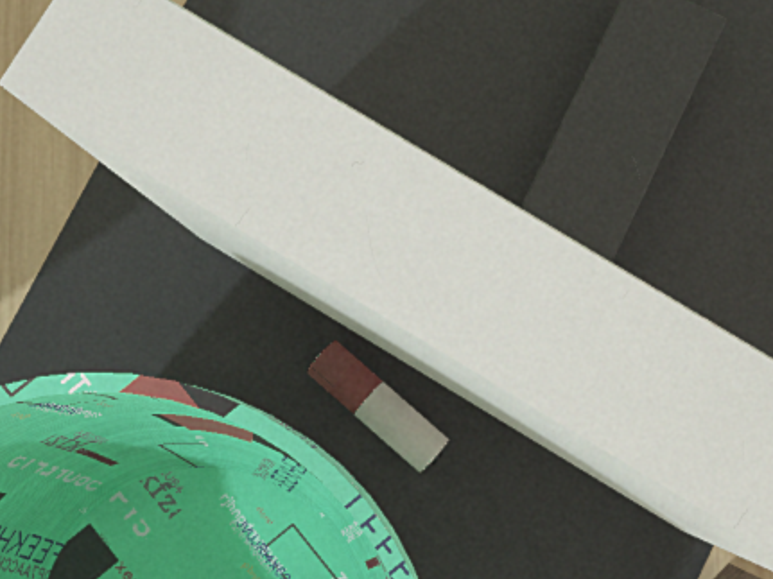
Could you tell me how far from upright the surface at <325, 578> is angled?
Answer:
90 deg
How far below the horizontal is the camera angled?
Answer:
82 deg
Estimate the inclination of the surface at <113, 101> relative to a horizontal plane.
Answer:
0 deg
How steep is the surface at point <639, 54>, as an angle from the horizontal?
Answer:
0 deg
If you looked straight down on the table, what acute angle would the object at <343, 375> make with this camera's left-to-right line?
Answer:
42 deg
